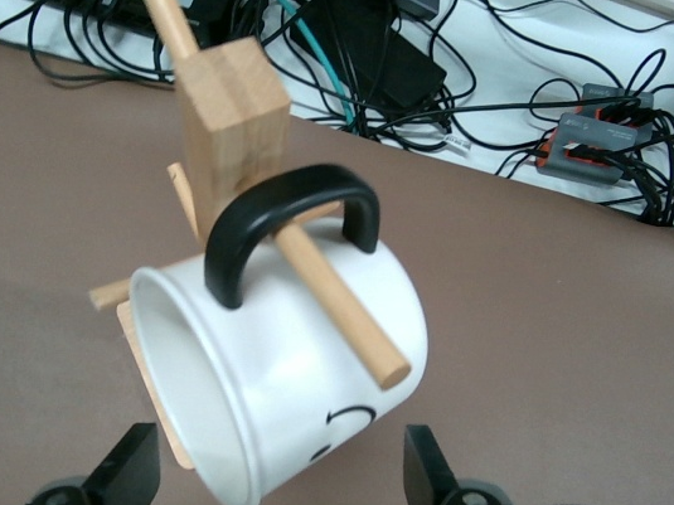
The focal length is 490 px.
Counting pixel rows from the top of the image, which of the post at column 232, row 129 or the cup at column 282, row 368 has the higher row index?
the cup
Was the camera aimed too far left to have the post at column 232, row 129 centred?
no
